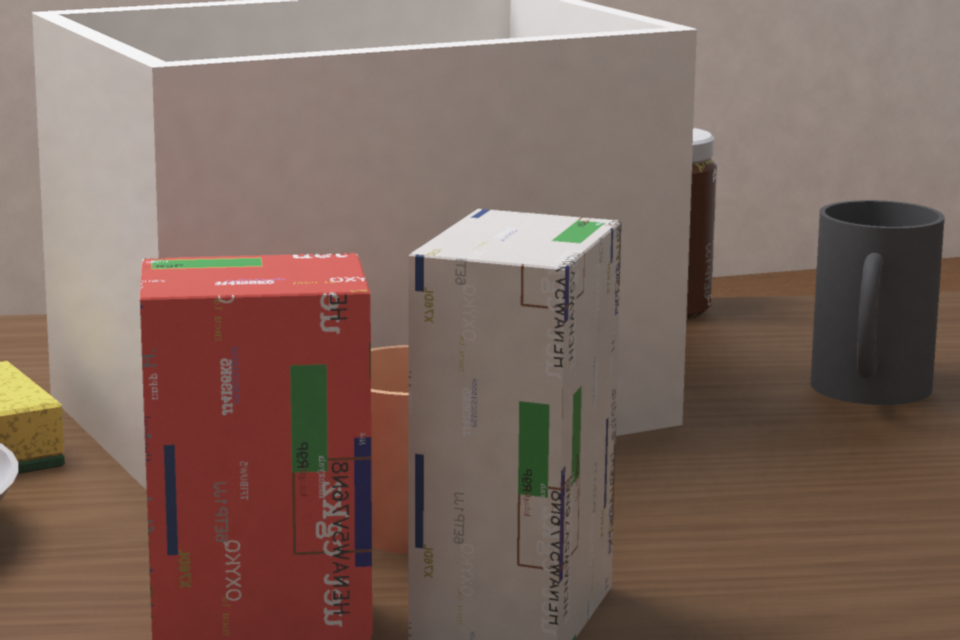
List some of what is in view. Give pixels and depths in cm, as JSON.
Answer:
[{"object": "box", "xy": [512, 426], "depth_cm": 86.8}]

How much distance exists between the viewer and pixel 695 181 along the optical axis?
136.3 centimetres

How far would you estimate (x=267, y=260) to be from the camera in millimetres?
894

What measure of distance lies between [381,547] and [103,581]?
0.428ft

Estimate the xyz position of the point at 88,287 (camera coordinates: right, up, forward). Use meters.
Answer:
(-0.207, 0.017, 1.134)

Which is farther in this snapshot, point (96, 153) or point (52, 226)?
point (52, 226)

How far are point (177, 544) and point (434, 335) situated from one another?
0.439 feet

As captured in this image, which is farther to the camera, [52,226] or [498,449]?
[52,226]

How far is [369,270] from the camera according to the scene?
1.076m

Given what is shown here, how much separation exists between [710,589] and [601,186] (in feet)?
0.827

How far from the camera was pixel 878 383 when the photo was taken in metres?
1.224

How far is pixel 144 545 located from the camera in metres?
1.013

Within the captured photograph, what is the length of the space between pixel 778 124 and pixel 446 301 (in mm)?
3349

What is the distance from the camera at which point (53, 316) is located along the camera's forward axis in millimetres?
1203

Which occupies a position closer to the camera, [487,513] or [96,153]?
[487,513]

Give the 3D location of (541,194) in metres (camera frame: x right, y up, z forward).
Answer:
(0.032, 0.065, 1.111)

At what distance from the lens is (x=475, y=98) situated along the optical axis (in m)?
1.080

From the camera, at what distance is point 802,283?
414.0cm
